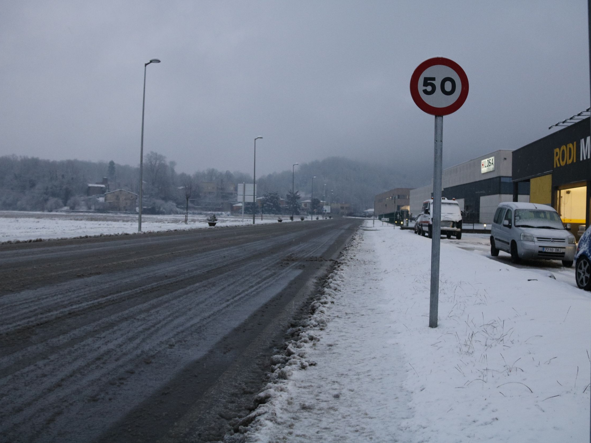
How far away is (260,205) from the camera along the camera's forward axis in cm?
6958

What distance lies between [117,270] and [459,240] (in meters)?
21.5

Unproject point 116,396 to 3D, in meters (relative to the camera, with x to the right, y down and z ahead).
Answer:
(-1.39, 1.37, 3.32)

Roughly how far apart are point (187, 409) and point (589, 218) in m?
24.9

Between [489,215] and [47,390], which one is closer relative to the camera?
[47,390]

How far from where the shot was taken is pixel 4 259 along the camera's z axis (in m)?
11.5

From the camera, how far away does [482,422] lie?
2722mm

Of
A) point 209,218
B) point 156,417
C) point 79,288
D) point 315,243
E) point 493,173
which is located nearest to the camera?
point 156,417

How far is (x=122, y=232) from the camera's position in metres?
27.0

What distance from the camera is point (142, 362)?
4.06m

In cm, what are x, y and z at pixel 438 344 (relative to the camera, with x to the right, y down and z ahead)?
(147, 126, 440)

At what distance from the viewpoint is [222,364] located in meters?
4.12

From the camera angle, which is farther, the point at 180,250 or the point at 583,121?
the point at 583,121

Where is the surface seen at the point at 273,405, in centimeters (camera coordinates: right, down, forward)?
(-16, 135, 314)

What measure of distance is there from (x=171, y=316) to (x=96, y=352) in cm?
155

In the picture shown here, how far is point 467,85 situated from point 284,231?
2798 cm

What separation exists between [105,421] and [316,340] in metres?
2.44

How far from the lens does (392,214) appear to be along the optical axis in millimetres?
62208

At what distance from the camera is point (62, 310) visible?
5.85 meters

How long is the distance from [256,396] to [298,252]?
1244 centimetres

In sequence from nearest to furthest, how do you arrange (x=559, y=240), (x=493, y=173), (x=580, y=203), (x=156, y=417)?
(x=156, y=417)
(x=559, y=240)
(x=580, y=203)
(x=493, y=173)

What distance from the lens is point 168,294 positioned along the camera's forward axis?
23.7 feet
